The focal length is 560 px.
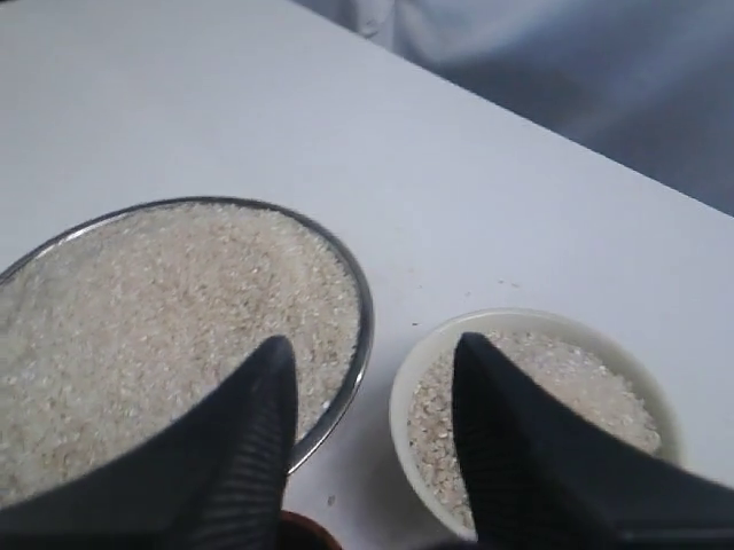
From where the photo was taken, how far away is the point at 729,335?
356mm

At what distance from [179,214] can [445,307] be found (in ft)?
0.642

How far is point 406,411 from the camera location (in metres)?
0.263

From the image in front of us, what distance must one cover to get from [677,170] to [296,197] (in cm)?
46.5

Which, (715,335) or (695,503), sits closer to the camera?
(695,503)

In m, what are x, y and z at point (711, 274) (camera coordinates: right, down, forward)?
(0.239, 0.016, 0.395)

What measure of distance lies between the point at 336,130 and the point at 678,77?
377 mm

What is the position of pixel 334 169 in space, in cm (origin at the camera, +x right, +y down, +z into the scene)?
(-2.8, -7.3, 49.9)

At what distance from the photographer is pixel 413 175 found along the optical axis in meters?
0.489

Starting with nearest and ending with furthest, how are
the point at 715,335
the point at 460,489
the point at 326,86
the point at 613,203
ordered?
the point at 460,489
the point at 715,335
the point at 613,203
the point at 326,86

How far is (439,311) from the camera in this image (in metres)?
0.376

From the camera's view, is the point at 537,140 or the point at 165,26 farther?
the point at 165,26

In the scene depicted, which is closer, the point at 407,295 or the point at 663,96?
the point at 407,295

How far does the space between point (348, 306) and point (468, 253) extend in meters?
0.124

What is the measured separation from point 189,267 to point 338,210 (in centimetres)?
14.0

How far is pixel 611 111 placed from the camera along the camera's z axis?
0.685 m

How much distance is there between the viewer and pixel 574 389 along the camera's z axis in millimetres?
275

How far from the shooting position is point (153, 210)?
40.0 centimetres

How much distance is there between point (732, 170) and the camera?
2.037ft

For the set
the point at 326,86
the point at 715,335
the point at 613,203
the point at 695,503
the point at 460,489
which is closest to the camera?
the point at 695,503

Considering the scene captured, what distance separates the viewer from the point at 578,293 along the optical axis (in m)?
0.384

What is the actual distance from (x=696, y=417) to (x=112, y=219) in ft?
1.252

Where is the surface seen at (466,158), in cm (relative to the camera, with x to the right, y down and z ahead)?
(9.0, -8.3, 50.6)
